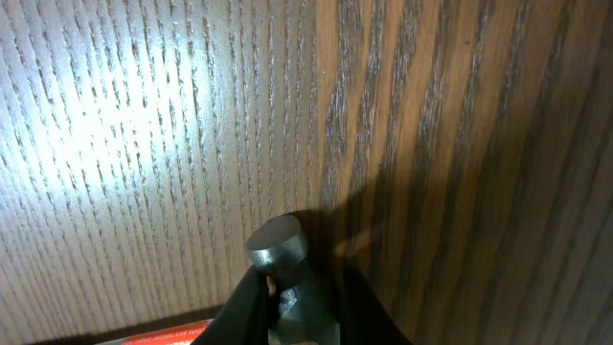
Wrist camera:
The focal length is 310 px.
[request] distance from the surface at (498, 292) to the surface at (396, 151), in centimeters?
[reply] Approx. 6.1 centimeters.
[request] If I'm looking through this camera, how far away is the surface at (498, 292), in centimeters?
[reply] Approx. 10.1 centimeters.
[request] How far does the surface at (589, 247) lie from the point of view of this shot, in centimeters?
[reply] Approx. 9.3 centimeters.
